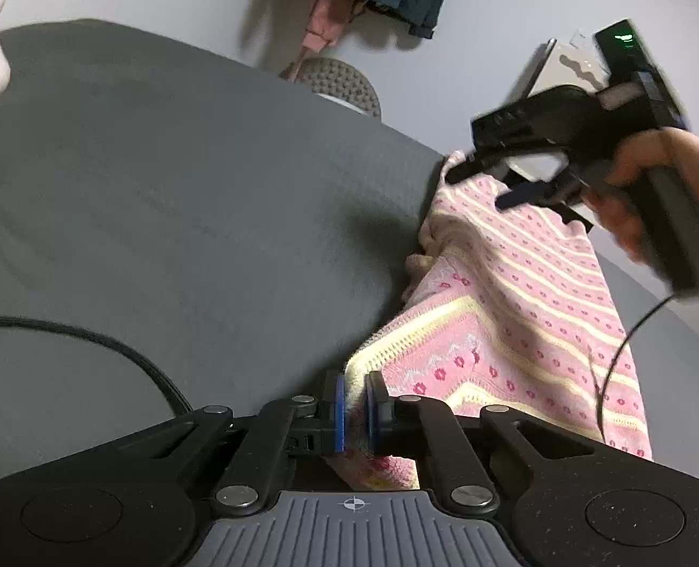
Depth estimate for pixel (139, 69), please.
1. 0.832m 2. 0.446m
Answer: 2
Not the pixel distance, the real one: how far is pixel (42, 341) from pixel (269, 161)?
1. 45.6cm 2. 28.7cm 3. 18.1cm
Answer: 2
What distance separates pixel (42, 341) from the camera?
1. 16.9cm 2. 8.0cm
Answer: 1
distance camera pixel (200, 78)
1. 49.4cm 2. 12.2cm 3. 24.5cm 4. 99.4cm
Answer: 1
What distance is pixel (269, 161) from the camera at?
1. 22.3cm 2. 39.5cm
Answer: 2
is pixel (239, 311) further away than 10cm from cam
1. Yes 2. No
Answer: 1
